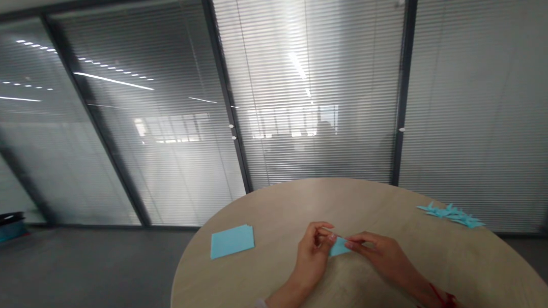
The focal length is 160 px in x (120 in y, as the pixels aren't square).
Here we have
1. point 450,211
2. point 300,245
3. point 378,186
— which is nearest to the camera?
point 300,245

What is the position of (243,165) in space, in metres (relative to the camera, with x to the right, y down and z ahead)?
(-0.223, 0.117, 1.312)

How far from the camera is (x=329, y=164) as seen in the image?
193.9cm

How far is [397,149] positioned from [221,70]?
4.290 ft

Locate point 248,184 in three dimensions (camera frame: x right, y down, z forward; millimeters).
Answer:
(-199, 326, 1363)

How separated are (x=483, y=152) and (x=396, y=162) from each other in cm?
55.8

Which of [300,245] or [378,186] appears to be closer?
[300,245]

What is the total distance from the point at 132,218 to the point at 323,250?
7.694 ft

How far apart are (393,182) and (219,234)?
1.150m

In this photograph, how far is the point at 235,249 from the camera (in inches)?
17.20

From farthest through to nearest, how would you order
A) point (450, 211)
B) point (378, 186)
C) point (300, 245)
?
1. point (378, 186)
2. point (450, 211)
3. point (300, 245)

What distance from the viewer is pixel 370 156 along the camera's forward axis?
174.9 cm

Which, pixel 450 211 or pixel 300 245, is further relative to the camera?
pixel 450 211

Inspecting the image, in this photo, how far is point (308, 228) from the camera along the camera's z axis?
0.304 metres

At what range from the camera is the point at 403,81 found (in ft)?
2.807

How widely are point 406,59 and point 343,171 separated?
1.436m

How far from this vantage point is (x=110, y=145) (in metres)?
1.615

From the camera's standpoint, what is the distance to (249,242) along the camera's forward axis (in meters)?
0.455

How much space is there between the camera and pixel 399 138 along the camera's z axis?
93.9 centimetres

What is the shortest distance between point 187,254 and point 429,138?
1383 millimetres

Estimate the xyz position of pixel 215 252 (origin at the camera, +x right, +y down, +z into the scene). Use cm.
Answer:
(-14.7, 33.6, 43.9)

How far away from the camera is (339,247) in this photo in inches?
11.62
